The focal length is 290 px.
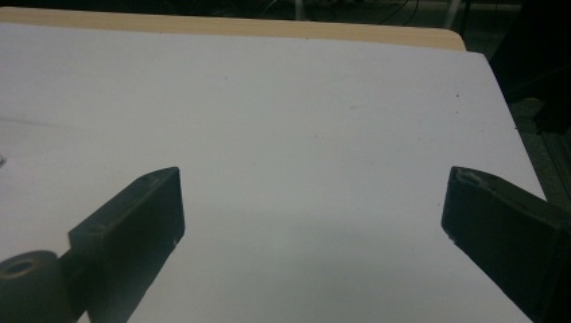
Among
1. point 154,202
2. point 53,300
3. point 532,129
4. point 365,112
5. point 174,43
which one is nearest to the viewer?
point 53,300

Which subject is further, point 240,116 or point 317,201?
point 240,116

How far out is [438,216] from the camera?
0.644ft

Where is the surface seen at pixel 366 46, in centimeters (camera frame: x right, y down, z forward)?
(9.4, -13.2, 33.6)

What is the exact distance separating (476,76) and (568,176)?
3.217ft

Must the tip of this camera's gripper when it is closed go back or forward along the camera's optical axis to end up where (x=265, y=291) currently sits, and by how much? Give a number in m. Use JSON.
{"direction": "forward", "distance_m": 0.059}

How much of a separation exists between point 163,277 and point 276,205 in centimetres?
8.5

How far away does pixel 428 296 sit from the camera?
0.17 m

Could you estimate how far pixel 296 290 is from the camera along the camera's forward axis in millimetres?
171

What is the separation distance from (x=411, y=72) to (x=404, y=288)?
221 mm

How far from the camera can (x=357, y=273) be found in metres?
0.17

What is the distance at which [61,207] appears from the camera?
217mm

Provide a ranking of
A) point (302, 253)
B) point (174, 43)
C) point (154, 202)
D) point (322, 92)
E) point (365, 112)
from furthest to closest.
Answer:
1. point (174, 43)
2. point (322, 92)
3. point (365, 112)
4. point (302, 253)
5. point (154, 202)

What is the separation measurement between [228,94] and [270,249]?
0.17 m

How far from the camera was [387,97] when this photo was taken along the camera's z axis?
0.28 m

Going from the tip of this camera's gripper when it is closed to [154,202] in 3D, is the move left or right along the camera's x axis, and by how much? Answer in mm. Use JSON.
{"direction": "left", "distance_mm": 43}

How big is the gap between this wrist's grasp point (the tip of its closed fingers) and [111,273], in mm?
71

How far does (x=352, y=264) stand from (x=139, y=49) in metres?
0.36

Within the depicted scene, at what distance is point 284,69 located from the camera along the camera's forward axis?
31.6cm

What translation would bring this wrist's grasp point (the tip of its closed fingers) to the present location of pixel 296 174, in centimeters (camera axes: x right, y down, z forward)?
(0.0, 0.4, 11.3)

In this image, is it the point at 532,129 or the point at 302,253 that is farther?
the point at 532,129

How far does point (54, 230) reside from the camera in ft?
0.67

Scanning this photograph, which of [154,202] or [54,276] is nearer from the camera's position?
[54,276]

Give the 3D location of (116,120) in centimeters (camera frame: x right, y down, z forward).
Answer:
(-16.1, -3.9, 27.9)

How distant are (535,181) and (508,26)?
1.76 metres

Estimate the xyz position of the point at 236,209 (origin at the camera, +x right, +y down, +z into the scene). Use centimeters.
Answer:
(-3.5, 3.4, 20.8)

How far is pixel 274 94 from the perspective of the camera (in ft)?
0.95
